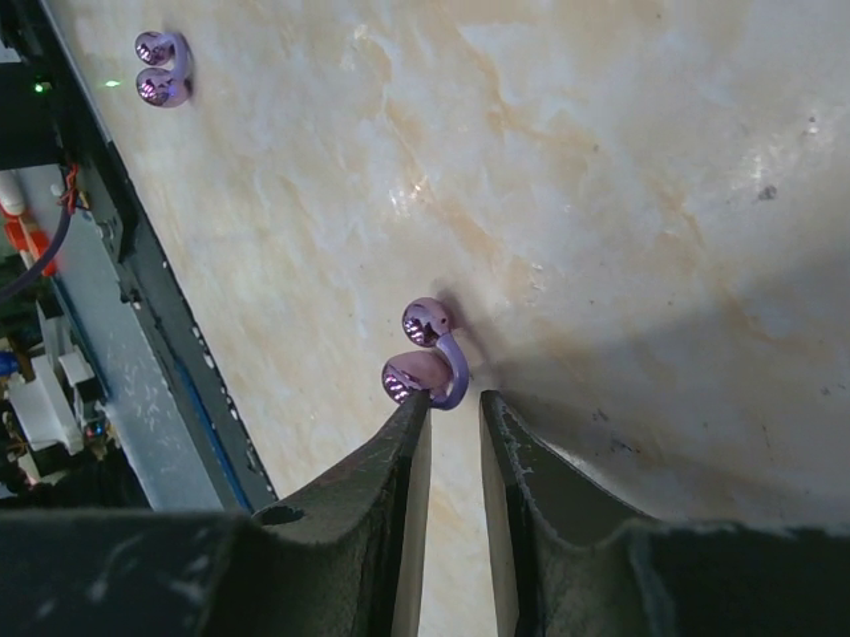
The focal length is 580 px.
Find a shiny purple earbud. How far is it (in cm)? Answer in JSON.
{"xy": [158, 47], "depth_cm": 22.0}
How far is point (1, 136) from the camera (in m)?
0.341
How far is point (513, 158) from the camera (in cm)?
11.8
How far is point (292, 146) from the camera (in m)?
0.183
